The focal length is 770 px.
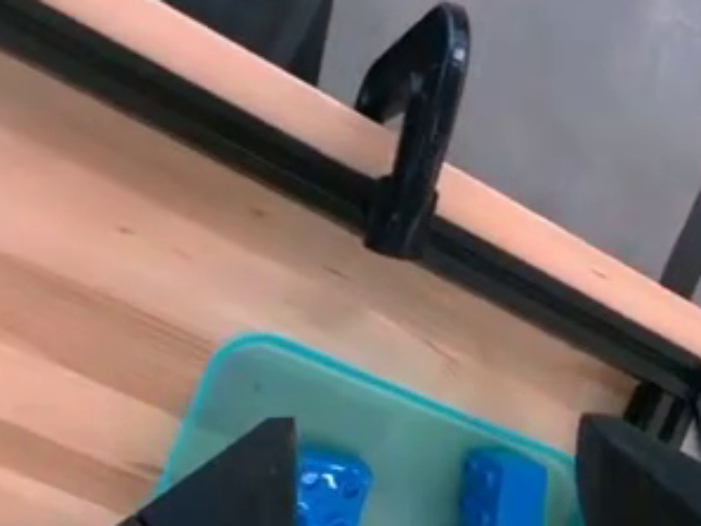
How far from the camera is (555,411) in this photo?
0.34m

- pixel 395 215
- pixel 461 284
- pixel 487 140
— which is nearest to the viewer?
pixel 395 215

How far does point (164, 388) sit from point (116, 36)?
5.34 inches

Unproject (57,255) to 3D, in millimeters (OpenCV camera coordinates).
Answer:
(-113, -2, 299)

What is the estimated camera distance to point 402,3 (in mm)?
1264

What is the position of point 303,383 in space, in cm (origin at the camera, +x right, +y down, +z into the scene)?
(-1.9, 5.1, 31.8)

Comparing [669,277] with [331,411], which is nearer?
[331,411]

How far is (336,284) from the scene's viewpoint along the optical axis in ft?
1.06

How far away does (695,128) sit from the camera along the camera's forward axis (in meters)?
1.37

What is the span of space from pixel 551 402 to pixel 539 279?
0.206 feet

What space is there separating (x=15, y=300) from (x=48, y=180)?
0.157ft

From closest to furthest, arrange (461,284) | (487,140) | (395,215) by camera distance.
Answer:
(395,215)
(461,284)
(487,140)

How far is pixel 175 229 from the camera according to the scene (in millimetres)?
309

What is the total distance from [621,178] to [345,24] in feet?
1.77

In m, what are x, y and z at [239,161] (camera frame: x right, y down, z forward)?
(-0.043, -0.039, 0.303)

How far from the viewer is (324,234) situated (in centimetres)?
32.2

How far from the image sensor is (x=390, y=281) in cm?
32.7

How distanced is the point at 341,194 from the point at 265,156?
3.4cm

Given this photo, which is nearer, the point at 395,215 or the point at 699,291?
the point at 395,215

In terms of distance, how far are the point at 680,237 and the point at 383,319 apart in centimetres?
118.3

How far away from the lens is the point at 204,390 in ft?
1.02

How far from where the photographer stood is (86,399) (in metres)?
0.30

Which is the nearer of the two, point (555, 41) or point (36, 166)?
point (36, 166)
